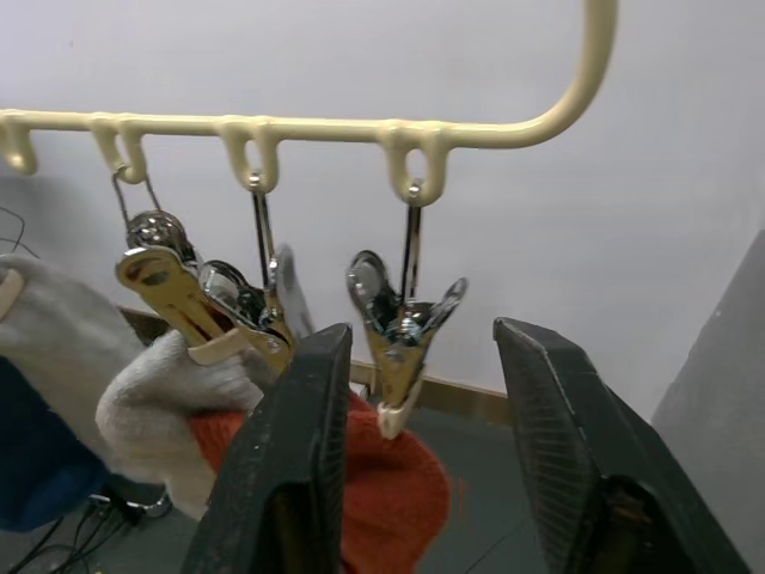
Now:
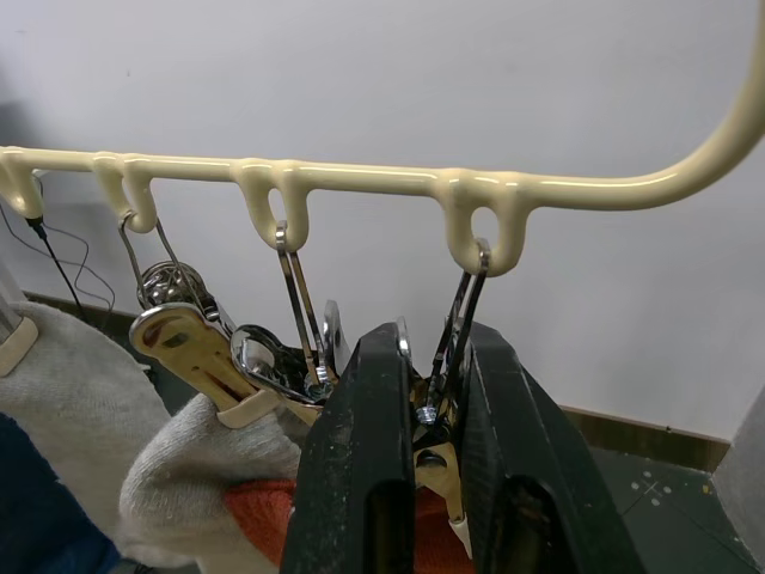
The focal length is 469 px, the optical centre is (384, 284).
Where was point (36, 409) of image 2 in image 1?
moved
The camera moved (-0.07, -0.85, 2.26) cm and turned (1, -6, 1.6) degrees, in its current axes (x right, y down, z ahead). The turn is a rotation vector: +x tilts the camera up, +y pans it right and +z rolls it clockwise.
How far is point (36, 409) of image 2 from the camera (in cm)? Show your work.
Match in image 1: it moved, so can't triangulate
Depth ≈ 19.0 cm
